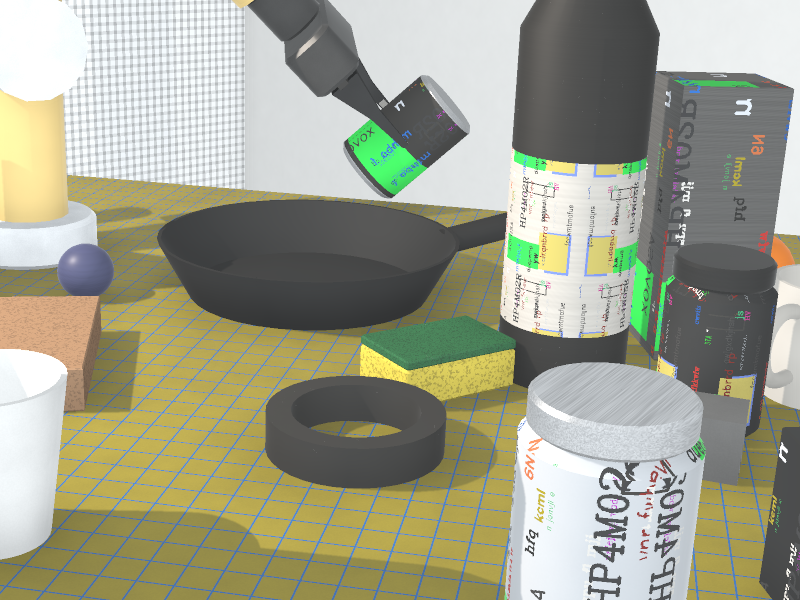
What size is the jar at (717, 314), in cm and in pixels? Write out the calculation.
Actual span ≈ 9.4 cm
Opposite edges: (707, 392), (728, 244)
Apparent span = √((728 − 707)² + (392 − 244)²) = 149 px
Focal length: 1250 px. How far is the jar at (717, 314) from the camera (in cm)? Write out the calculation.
Depth = focal length × actual span / apparent span = 1250 × 9.4 / 149 = 78.9 cm
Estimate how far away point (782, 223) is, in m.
3.177
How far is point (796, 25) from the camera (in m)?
3.047
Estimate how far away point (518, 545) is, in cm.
50.2
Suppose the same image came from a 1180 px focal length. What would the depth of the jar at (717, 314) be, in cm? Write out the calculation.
Depth = focal length × actual span / apparent span = 1180 × 9.4 / 149 = 74.4 cm
